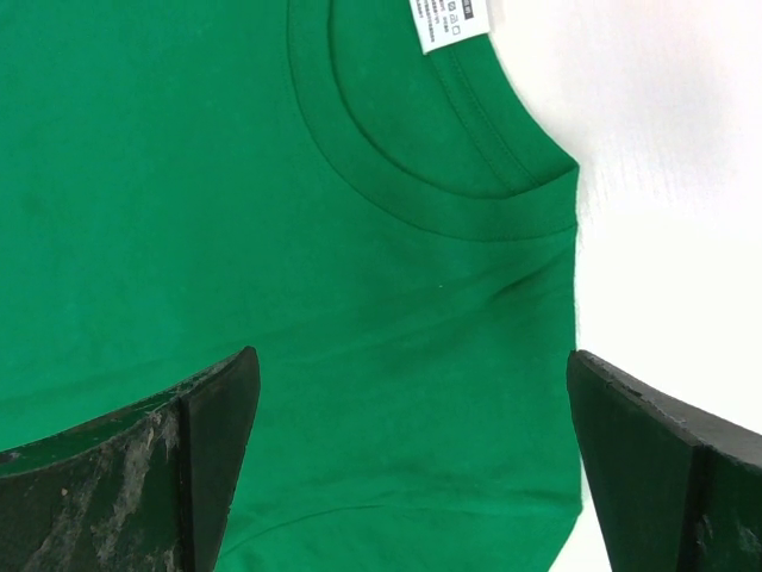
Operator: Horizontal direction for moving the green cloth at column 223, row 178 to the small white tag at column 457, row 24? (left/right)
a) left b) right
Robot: b
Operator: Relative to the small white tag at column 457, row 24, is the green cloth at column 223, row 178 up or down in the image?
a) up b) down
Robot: b
